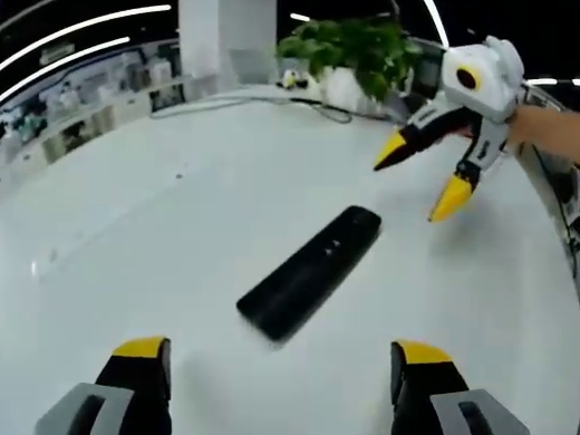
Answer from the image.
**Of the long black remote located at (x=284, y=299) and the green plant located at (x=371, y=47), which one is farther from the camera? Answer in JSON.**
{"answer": "green plant"}

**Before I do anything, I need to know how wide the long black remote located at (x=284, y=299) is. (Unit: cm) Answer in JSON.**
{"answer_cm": 3.9}

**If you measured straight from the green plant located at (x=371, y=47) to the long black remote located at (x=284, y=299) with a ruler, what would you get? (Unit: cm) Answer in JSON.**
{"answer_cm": 58.7}

